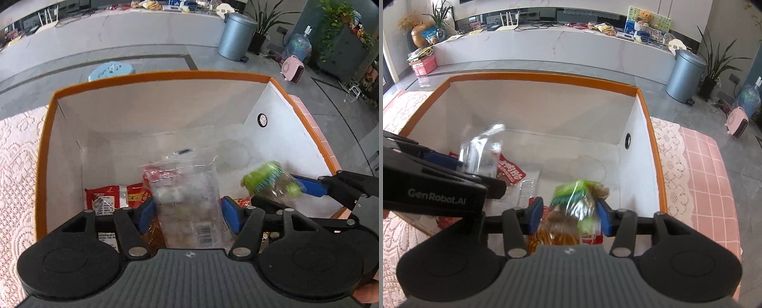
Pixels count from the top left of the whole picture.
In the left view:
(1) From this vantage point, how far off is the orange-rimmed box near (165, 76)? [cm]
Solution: approx. 18.5 cm
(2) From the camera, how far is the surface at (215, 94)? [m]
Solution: approx. 0.238 m
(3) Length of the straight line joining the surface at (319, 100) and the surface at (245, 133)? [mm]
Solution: approx. 1673 mm
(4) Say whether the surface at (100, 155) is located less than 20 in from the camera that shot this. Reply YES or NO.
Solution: YES
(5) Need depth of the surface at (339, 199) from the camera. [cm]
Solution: approx. 12.8 cm
